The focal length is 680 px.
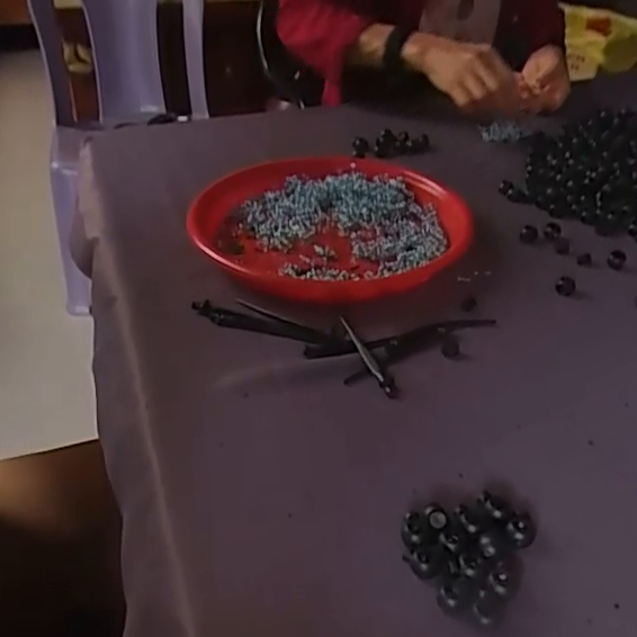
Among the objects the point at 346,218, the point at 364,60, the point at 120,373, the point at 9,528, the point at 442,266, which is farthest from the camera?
the point at 364,60

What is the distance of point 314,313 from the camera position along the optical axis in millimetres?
535

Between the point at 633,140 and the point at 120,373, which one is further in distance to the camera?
the point at 633,140

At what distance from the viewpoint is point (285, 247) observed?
0.626m

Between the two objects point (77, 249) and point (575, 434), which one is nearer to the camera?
point (575, 434)

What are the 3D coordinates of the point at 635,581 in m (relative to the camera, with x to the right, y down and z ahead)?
(0.163, 0.135, 0.351)

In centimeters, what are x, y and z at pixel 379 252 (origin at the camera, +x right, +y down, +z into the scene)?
(5.6, -6.0, 61.8)

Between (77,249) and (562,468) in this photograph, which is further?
(77,249)

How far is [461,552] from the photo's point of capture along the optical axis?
353mm

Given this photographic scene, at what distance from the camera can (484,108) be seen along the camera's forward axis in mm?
849

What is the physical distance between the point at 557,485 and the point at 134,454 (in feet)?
0.853

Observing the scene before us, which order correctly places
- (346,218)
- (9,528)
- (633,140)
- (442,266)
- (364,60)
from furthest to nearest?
(364,60) → (633,140) → (9,528) → (346,218) → (442,266)

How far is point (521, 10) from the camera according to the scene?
1.131m

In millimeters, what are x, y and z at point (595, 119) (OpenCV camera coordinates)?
(369, -264, 907)

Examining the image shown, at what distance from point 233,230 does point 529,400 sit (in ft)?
1.052

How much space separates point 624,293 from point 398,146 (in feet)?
1.209

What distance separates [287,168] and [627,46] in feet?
4.874

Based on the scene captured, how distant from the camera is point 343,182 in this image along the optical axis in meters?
0.708

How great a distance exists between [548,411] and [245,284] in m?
0.250

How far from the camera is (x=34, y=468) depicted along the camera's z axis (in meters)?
0.720

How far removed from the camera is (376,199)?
69.2 cm

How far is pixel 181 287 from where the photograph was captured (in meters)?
0.559

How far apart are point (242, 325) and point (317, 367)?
0.264 feet
